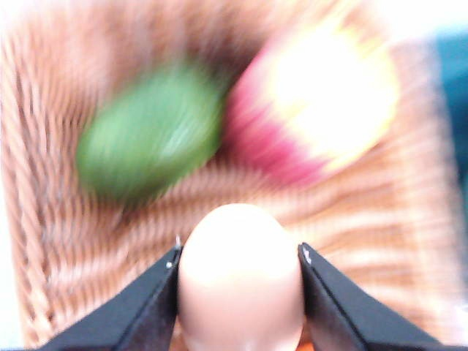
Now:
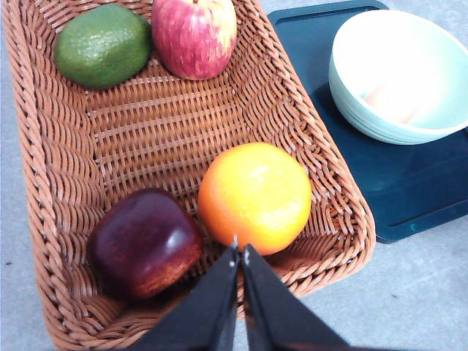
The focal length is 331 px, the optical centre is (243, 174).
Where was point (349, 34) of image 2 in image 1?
out of view
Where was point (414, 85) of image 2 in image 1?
out of view
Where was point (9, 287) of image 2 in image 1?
out of view
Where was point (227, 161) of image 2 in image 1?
out of view
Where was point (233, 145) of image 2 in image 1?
hidden
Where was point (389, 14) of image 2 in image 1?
out of view
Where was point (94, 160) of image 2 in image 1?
hidden
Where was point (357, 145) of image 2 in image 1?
out of view
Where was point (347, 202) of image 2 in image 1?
out of view
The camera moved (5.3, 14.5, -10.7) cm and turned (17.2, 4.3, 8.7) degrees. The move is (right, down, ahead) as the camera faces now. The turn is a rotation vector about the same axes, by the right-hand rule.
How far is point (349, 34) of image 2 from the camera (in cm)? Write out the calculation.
Same point in image 1: out of view, so can't triangulate
Depth by eye ≈ 31.1 cm
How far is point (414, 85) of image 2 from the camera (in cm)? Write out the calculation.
Same point in image 1: out of view, so can't triangulate
Depth by eye ≈ 34.2 cm
